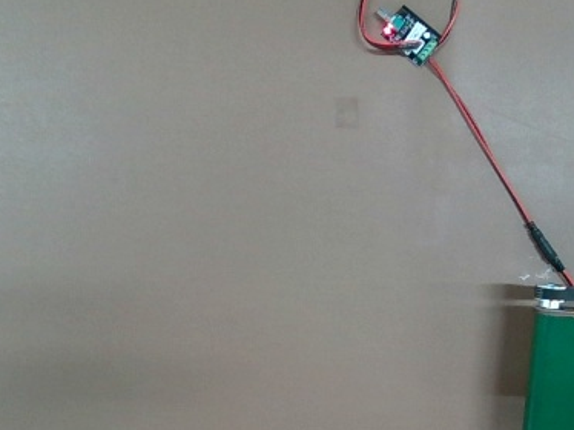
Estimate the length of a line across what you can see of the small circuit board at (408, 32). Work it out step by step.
Real span ~ 6.3 cm
Edge pixels: (382, 10), (432, 53)
Span in the image = sqrt((432 - 382)**2 + (53 - 10)**2) = 66 px
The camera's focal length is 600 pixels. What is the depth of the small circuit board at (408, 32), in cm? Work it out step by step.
Depth = focal length * real span / span in the image = 600 * 6.3 / 66 = 57.3 cm
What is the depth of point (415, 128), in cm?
58.4
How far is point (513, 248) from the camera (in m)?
0.602
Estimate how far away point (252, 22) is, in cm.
56.7
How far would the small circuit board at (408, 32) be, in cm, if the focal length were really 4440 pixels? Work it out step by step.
Depth = focal length * real span / span in the image = 4440 * 6.3 / 66 = 423.8 cm
